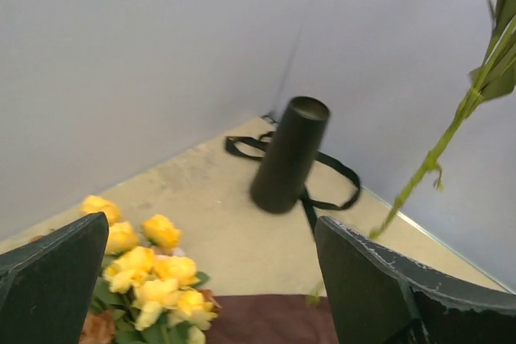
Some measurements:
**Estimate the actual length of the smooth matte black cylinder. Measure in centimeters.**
22.4 cm end to end.

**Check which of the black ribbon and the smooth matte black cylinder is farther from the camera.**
The black ribbon is further.

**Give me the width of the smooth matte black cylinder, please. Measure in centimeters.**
My estimate is 8.0 cm.

